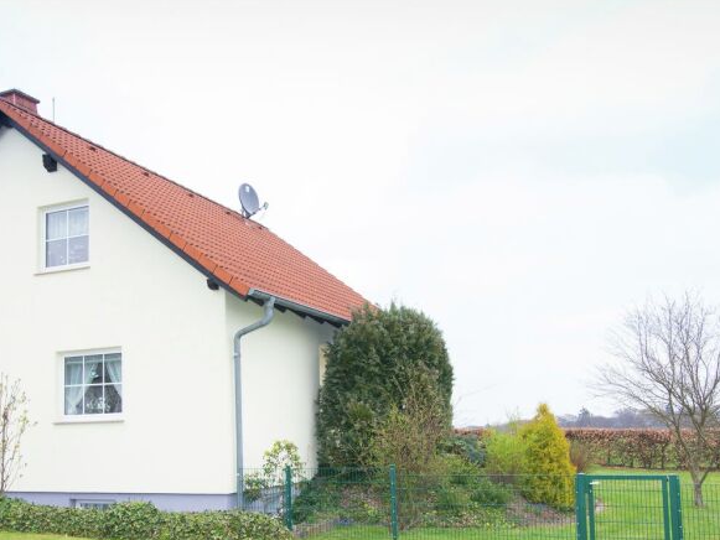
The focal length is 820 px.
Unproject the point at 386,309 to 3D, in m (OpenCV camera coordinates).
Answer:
(0.47, 0.76, 15.67)

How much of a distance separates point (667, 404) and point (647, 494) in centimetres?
932

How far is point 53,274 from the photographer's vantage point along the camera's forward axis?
13997 mm

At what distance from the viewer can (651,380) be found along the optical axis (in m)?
20.4

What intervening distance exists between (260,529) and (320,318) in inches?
219

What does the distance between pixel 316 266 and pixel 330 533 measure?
9852 mm

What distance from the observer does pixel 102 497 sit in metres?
13.0

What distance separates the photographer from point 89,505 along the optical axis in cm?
1288

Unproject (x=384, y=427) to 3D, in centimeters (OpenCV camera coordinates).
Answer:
(41, 269, 1387)

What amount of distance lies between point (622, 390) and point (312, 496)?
34.7 ft

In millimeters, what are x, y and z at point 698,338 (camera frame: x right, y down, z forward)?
(7856, 1678, 20070)

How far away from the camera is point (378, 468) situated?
44.6 feet

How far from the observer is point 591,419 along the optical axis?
35797 millimetres

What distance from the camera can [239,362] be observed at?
12623 millimetres

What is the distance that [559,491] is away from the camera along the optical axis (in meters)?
15.5

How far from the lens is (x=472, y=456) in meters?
17.5
